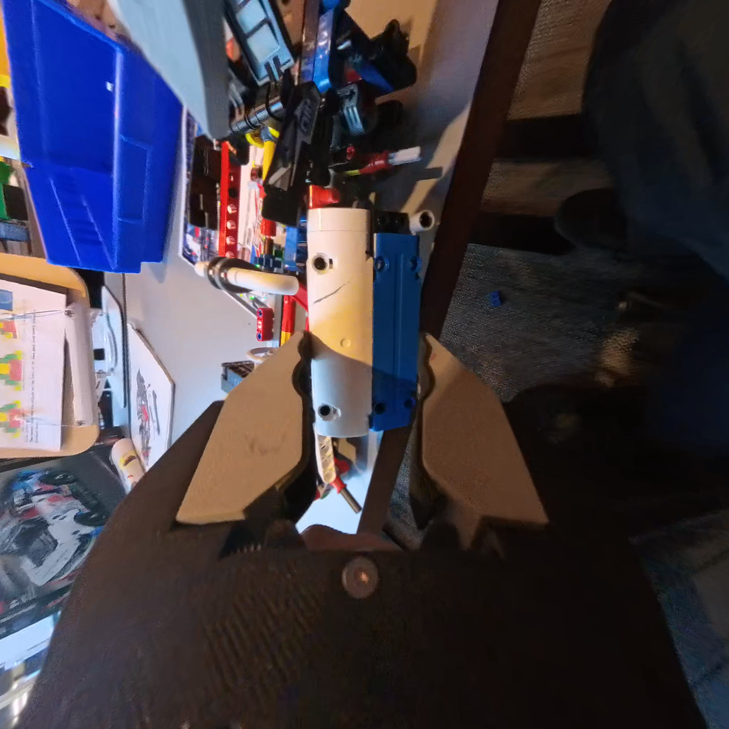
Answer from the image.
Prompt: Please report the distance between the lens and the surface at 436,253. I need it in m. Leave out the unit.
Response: 0.143

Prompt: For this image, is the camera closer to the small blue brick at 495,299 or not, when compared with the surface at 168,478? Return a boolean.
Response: false

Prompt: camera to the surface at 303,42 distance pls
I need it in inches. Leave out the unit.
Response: 4.4

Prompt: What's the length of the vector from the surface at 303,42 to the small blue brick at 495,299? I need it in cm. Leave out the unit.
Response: 74.3

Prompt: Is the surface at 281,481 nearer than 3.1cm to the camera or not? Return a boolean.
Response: false

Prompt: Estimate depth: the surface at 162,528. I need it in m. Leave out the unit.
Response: 0.060

